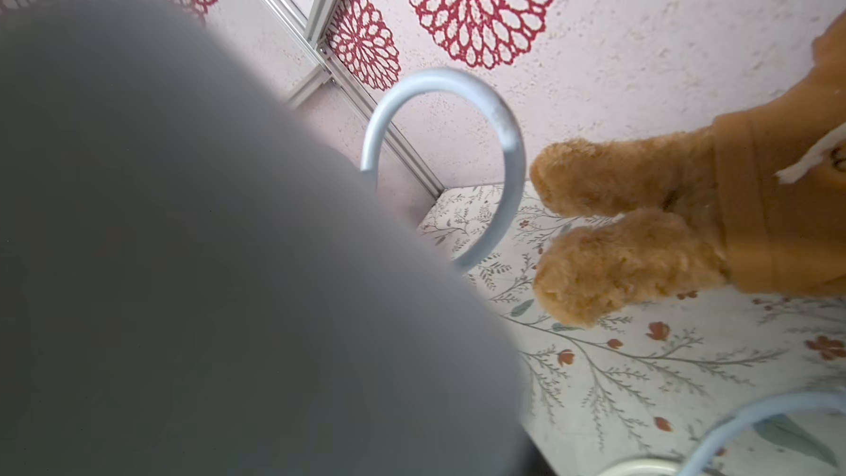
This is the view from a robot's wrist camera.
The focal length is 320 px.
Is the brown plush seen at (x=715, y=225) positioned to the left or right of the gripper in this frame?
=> Right, I think.
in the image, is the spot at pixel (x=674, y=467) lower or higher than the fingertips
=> In the image, the spot at pixel (x=674, y=467) appears lower than the fingertips.
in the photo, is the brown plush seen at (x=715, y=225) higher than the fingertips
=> Yes.
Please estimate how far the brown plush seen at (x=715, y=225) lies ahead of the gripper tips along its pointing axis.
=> About 11.9cm along the axis.
